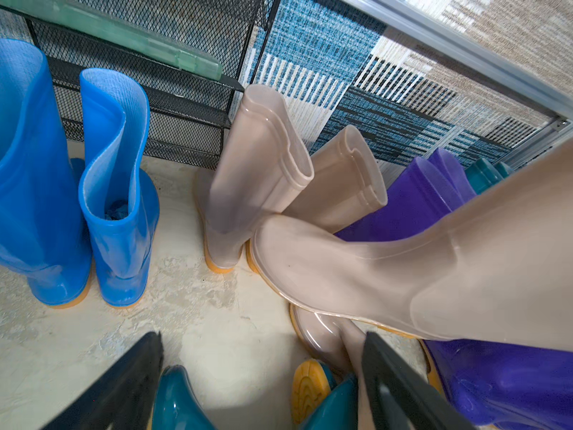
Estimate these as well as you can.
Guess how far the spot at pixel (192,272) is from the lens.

16.2in.

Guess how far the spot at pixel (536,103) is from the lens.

23.8in.

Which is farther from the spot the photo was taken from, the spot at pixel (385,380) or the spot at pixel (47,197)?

The spot at pixel (47,197).

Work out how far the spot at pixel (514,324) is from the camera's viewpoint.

7.8in.

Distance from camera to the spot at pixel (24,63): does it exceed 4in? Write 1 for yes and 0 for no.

1

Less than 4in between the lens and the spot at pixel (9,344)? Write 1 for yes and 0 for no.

0

